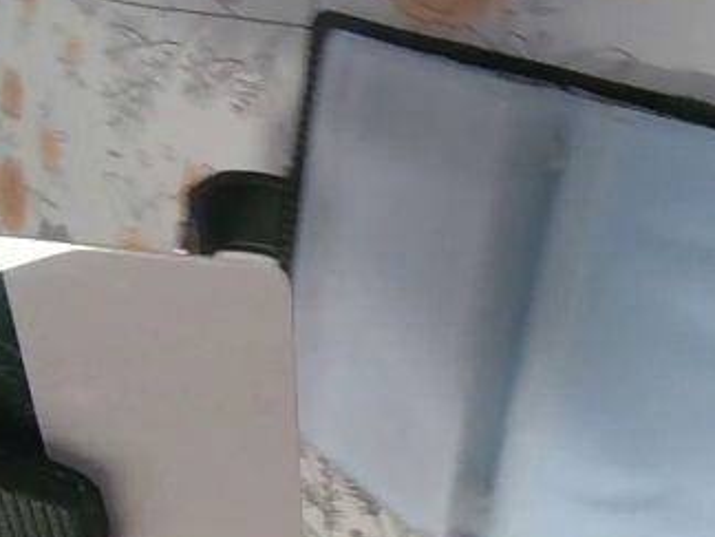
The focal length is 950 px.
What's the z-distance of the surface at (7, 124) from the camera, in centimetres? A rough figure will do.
39 cm
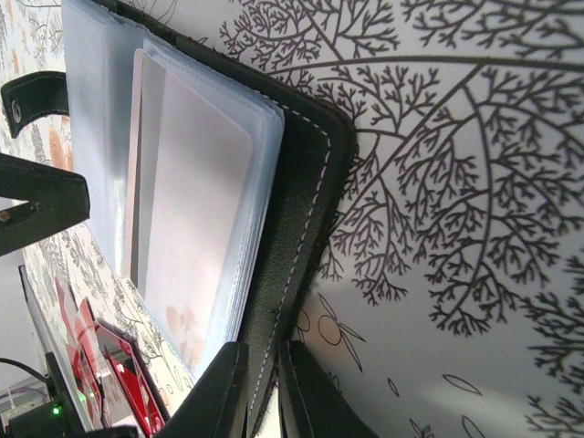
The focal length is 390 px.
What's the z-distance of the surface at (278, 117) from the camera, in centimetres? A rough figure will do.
8 cm
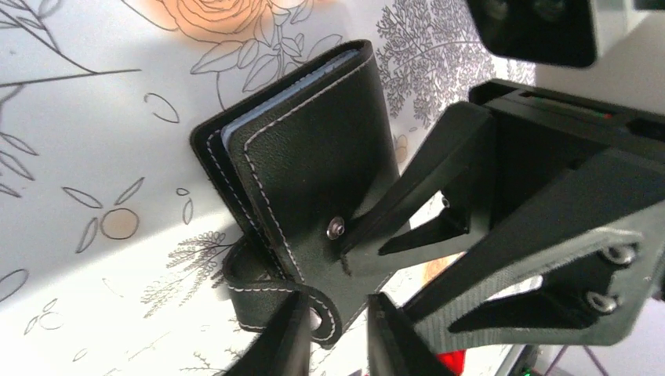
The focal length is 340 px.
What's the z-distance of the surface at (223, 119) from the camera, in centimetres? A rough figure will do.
10 cm
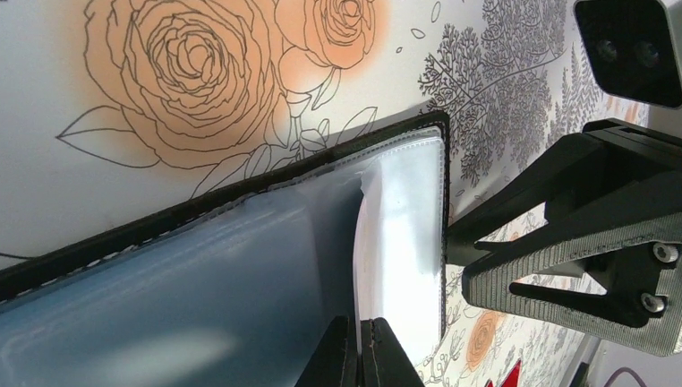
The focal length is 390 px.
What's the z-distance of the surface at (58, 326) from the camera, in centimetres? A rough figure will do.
6 cm
